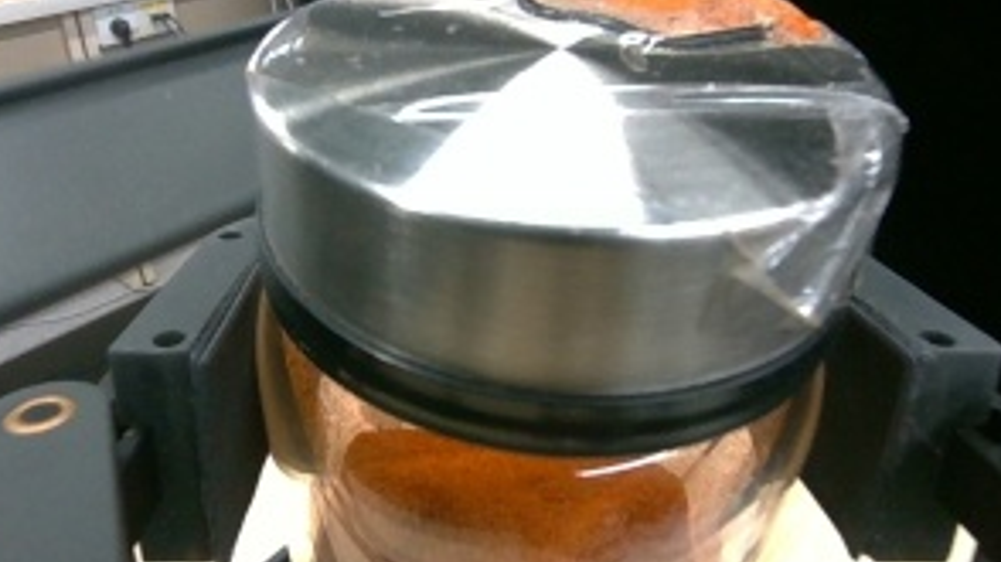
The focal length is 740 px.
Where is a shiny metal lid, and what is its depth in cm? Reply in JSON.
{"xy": [577, 192], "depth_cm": 5.7}
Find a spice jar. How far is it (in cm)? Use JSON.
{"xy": [580, 148], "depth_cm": 6.0}
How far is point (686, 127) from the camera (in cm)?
6.3
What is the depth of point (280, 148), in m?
0.064
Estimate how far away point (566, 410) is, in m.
0.061
